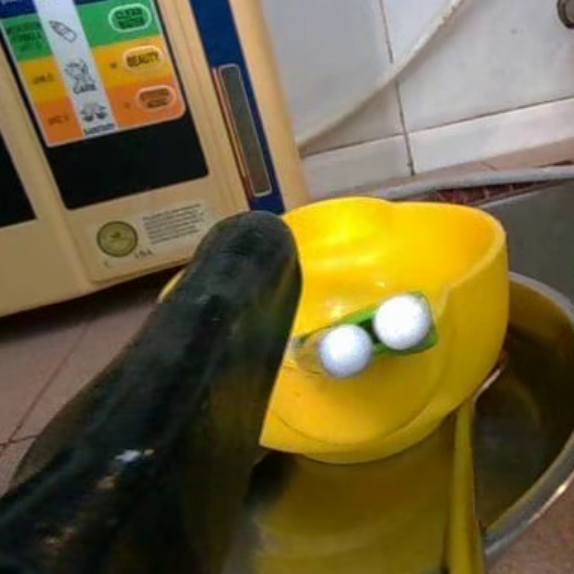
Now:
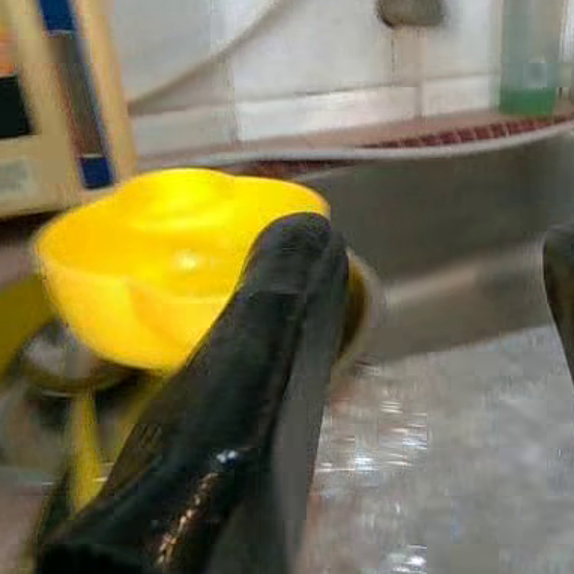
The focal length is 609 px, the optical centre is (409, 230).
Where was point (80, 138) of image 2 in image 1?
[250, 176]
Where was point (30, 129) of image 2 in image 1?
[203, 171]
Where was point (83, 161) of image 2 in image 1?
[254, 199]
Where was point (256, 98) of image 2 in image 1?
[432, 125]
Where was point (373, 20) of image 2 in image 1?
[554, 23]
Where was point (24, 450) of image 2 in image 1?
hidden
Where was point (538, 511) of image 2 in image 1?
out of view
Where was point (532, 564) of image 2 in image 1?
out of view
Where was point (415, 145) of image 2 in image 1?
out of view
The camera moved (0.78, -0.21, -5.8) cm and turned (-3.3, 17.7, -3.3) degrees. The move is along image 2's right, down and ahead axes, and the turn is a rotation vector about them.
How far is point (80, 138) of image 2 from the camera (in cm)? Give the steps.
In image 1: (250, 176)
Lens distortion: small
Without the rotation = (250, 176) rotated by (3.3, -17.7, 3.3) degrees = (27, 113)
Shift in x = 27 - 80 = -53 px
Pixels from centre = 27 - 409 = -382 px
Depth = (focal length × move right - pixels from centre × move ahead) / shift = (609 × 0.78 - (-382) × (-5.8)) / (-53) = (475.02 - 2215.6) / (-53) = -1740.58 / (-53) = 32.8 cm
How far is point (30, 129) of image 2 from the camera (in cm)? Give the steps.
In image 1: (203, 171)
Lens distortion: small
Without the rotation = (203, 171) rotated by (3.3, -17.7, 3.3) degrees = (-37, 101)
Shift in x = -37 - 30 = -67 px
Pixels from centre = -37 - 409 = -446 px
Depth = (focal length × move right - pixels from centre × move ahead) / shift = (609 × 0.78 - (-446) × (-5.8)) / (-67) = (475.02 - 2586.8) / (-67) = -2111.78 / (-67) = 31.5 cm
